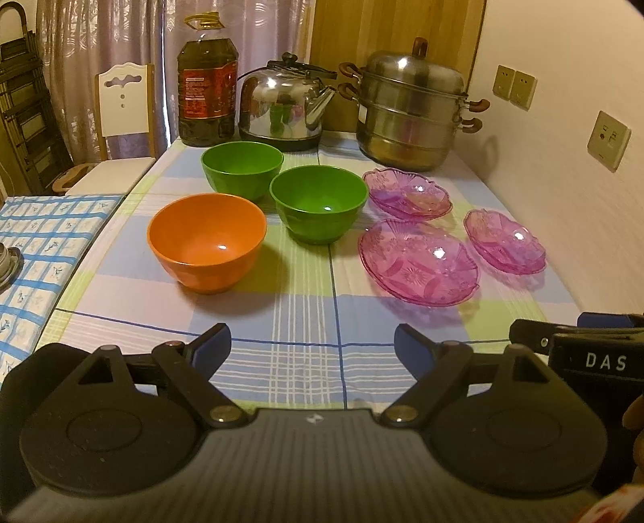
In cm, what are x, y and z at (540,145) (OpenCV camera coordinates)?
(52.0, -25.2, 51.0)

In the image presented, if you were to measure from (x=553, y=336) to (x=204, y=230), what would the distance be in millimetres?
418

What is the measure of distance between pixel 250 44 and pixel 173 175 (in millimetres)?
1272

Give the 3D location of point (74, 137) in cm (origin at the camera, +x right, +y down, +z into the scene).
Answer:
(-178.5, -87.6, 157.0)

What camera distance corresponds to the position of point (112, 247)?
16.02 inches

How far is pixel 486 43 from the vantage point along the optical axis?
0.629m

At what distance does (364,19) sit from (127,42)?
1497 millimetres

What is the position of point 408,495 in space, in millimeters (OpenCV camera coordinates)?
(16, 40, 36)

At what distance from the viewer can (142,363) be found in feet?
0.272

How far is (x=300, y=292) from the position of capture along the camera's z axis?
0.393 meters

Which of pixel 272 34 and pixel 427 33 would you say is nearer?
pixel 427 33

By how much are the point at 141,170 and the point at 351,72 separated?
1.135 meters

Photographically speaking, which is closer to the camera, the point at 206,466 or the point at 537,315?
the point at 206,466

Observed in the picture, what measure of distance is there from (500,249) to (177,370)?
1.948 ft

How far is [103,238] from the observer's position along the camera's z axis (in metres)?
0.418

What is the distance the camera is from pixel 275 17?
1.228m

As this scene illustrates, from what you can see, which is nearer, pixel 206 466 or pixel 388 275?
pixel 206 466

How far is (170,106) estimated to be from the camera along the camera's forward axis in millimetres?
1510

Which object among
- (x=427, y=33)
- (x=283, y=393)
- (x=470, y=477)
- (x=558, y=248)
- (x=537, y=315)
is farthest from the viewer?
(x=427, y=33)

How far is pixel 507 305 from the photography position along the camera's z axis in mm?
398

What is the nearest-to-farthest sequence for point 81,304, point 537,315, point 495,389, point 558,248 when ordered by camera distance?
point 495,389, point 81,304, point 537,315, point 558,248

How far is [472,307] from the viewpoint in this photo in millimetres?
393

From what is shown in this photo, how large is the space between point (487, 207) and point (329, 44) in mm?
614
